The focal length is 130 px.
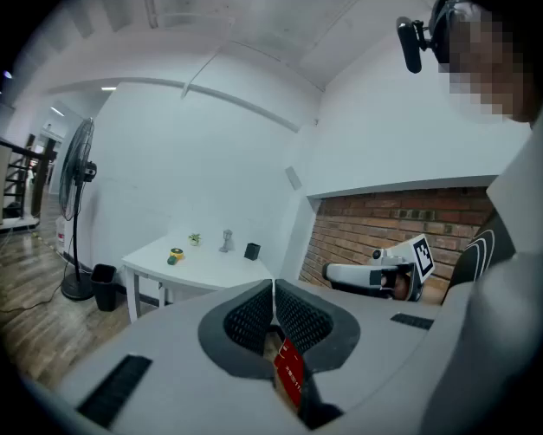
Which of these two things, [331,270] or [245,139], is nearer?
[331,270]

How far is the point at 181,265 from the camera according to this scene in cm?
55.1

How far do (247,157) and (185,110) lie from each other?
734 millimetres

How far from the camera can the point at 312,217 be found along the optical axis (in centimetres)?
115.6

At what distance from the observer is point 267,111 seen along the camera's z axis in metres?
1.055

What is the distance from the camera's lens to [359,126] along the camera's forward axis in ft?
2.365

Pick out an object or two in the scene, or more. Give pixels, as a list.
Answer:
- fan (73, 172)

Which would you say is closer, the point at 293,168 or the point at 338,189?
the point at 338,189

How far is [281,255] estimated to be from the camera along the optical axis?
1121 mm

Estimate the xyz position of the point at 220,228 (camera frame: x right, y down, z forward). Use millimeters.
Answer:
(-422, 90, 1038)

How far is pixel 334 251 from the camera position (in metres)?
0.852

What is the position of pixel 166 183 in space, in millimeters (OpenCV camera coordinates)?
(-833, -272, 858)

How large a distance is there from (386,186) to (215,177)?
1167mm

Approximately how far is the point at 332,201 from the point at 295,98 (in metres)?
1.241

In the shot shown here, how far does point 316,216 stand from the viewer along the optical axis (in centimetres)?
115.0

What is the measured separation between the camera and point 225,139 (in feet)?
3.280

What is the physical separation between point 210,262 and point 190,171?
2.398ft

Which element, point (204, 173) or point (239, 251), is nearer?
point (204, 173)
